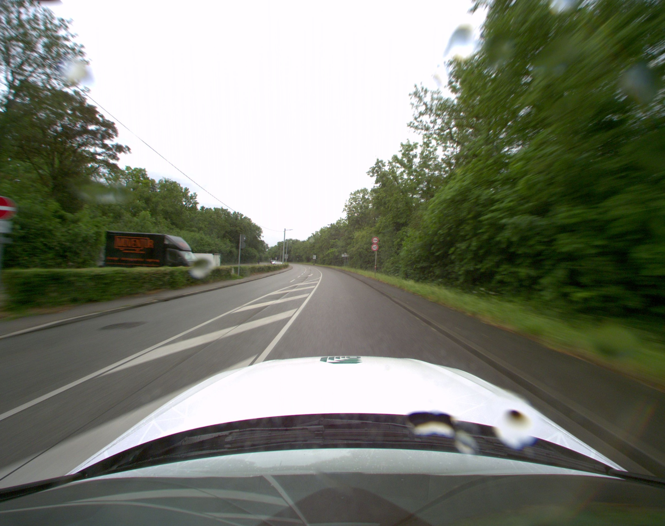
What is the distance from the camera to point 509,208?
7507 mm

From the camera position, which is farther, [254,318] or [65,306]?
[65,306]

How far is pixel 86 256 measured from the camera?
820 inches

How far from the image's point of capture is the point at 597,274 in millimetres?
5106

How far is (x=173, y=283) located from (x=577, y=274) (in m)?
15.5

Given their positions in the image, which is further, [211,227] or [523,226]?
[211,227]

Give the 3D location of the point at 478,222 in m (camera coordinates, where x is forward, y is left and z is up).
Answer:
(9.16, -5.21, 1.43)

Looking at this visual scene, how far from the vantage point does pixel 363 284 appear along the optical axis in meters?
17.0

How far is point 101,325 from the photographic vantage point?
604 centimetres

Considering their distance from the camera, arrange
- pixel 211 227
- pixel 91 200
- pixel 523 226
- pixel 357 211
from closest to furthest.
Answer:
pixel 523 226 → pixel 91 200 → pixel 357 211 → pixel 211 227

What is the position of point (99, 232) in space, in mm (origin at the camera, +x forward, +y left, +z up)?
(21436, 20462, 2506)

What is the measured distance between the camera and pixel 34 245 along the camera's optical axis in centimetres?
1685

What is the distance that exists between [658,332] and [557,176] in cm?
350

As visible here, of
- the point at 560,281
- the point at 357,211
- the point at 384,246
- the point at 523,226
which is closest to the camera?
the point at 523,226

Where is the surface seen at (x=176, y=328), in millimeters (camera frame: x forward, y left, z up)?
(5904, 3817, -1555)

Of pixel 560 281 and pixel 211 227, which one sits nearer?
pixel 560 281

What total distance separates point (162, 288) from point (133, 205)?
38.1 meters

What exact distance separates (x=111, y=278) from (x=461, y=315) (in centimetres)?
1173

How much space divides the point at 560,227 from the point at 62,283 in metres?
14.0

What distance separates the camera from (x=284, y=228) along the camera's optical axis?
188 ft

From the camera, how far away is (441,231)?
453 inches

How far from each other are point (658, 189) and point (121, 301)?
1449cm

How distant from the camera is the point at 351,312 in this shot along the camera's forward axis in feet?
24.8
